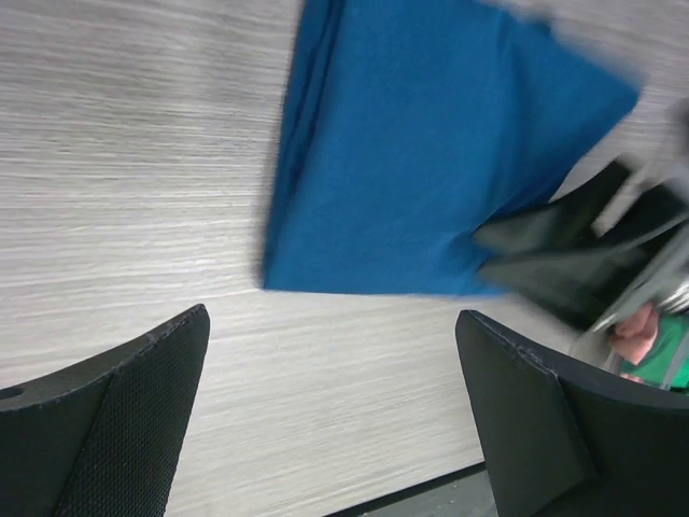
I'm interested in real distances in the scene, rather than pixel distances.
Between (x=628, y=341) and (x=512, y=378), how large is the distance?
482 mm

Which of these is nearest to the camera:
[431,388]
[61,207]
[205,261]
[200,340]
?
[200,340]

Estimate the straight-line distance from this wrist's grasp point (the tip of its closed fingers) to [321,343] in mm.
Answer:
190

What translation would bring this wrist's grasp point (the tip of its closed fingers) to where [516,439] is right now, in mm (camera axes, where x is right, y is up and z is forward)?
(44, -24, -50)

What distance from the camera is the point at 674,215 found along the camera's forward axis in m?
0.23

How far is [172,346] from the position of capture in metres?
0.11

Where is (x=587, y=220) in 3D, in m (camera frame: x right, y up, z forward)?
(0.170, 0.029, 0.296)

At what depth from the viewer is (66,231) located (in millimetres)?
228

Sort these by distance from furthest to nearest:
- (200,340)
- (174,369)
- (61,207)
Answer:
(61,207), (200,340), (174,369)

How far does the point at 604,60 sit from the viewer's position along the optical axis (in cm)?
34.2

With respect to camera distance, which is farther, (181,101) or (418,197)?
(418,197)

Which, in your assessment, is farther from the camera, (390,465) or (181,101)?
(390,465)

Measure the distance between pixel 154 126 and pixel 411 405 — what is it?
328 millimetres

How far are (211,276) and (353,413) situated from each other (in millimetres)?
191

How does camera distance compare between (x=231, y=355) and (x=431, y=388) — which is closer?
(x=231, y=355)

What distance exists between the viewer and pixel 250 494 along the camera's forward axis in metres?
0.37

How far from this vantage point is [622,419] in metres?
0.06

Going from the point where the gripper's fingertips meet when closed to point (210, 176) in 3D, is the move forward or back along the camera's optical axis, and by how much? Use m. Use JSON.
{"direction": "forward", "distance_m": 0.100}

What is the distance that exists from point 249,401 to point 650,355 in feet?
1.44

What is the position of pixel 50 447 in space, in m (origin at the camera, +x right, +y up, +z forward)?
(-0.046, -0.029, 0.065)

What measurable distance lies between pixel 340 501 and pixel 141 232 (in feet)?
1.10

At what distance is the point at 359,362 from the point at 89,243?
22.0 centimetres

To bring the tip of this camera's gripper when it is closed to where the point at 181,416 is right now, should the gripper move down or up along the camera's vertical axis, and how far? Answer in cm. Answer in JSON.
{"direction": "down", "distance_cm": 2.6}

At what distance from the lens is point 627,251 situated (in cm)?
25.5

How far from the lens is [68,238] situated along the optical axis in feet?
0.76

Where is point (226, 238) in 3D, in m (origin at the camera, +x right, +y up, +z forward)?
(-0.075, 0.014, 0.268)

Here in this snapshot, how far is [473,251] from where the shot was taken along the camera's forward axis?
1.095 ft
